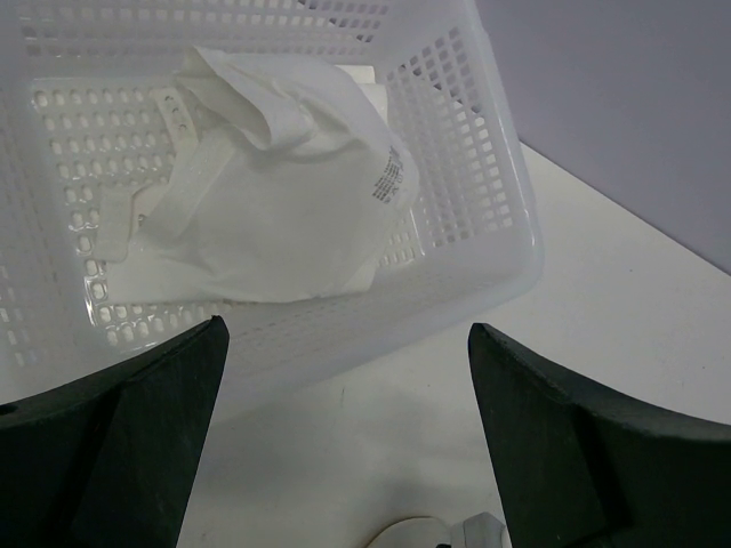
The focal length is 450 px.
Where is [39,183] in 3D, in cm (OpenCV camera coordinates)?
(-19.8, -5.7, 26.9)

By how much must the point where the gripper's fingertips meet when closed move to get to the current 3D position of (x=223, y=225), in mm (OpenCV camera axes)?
(-84, -51, 138)

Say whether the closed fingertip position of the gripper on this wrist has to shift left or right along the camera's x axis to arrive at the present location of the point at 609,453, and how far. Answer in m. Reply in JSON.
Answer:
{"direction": "right", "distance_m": 0.041}

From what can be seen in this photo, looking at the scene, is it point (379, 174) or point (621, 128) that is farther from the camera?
point (621, 128)

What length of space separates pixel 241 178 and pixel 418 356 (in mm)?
221

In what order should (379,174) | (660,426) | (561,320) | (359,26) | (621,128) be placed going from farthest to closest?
(561,320) → (621,128) → (359,26) → (379,174) → (660,426)

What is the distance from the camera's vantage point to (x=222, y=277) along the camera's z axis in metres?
0.302

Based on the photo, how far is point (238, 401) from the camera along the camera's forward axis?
220mm

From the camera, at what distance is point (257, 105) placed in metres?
0.252

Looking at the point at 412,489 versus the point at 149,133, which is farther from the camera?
the point at 412,489

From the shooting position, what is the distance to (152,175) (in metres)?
0.307

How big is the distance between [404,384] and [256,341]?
154 mm

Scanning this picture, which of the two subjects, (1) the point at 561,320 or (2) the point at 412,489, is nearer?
(2) the point at 412,489

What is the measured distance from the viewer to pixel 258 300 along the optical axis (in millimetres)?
320

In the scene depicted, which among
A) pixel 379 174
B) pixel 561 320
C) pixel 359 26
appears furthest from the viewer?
pixel 561 320

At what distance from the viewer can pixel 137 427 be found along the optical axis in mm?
92

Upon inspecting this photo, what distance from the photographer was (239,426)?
319mm

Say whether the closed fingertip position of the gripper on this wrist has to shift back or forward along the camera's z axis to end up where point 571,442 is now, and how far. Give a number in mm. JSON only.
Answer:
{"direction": "back", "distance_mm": 74}

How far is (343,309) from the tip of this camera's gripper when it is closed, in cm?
18.5

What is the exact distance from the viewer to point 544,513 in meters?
0.087

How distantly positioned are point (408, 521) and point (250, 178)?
11.84 inches

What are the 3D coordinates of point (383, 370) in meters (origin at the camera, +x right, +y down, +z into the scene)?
(0.017, 0.080, 0.382)

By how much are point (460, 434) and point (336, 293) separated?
0.612 ft

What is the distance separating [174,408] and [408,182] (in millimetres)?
253

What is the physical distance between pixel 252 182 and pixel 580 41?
0.300 meters

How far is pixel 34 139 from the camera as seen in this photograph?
0.273 m

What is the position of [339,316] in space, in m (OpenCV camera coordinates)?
(-0.017, 0.028, 0.318)
